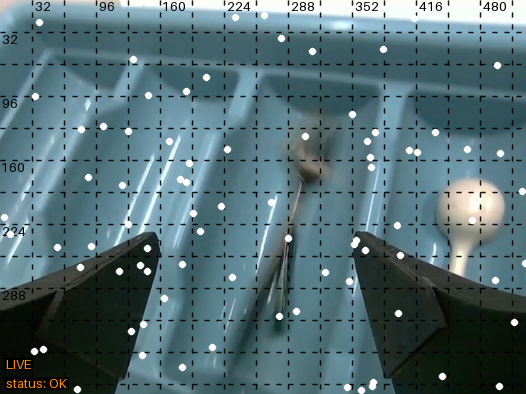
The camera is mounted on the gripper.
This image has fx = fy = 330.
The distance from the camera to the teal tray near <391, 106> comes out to 9.8 inches.
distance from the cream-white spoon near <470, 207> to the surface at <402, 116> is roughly 3.2 inches
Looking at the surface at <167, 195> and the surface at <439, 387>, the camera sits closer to the surface at <439, 387>.
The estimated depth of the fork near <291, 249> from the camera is 10.5 inches.
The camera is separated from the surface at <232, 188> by 10.4 inches.
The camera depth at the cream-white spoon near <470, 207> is 9.0 inches.
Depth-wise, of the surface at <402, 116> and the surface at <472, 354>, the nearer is the surface at <472, 354>.
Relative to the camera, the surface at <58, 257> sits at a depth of 10.3 inches.
